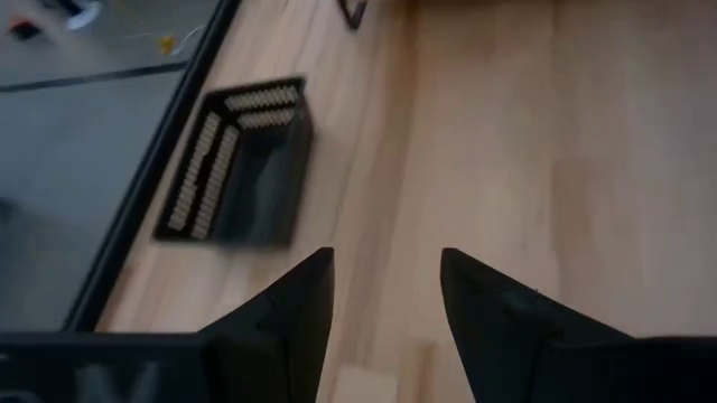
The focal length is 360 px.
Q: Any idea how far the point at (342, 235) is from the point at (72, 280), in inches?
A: The distance is about 81.1 in.
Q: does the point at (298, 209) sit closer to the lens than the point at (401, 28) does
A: Yes.
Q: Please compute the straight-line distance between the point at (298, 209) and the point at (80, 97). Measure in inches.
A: That's roughly 119.4 in.
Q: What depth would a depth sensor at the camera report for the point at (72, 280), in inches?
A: The depth is 69.5 in.
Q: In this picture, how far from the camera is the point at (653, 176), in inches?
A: Roughly 9.3 in.
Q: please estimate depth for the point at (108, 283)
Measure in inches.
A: 13.8 in or so.
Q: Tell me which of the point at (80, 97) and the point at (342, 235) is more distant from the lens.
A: The farther one is the point at (80, 97).
